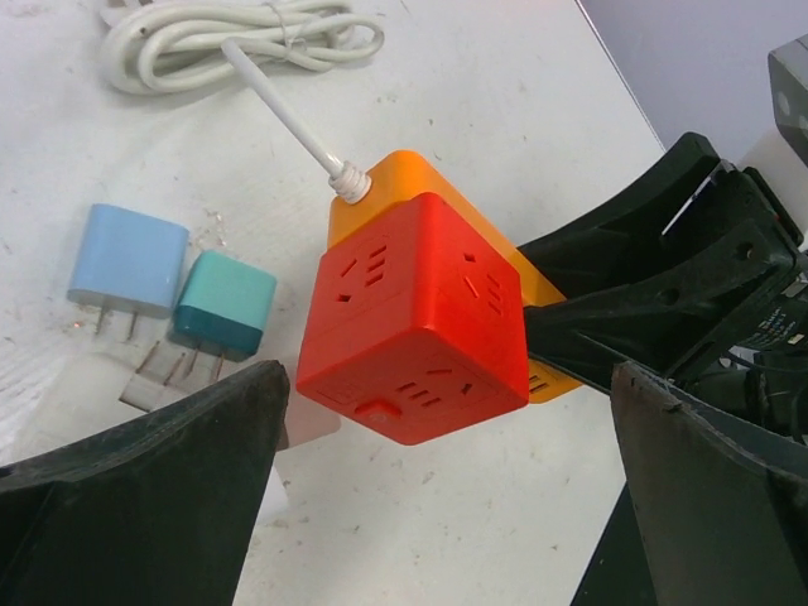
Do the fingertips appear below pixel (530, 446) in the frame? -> no
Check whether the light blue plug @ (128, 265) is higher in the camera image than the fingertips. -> yes
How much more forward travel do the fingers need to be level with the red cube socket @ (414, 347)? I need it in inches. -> 0.4 inches
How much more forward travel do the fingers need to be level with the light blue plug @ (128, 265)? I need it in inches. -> 3.4 inches
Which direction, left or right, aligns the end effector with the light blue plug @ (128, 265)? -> left
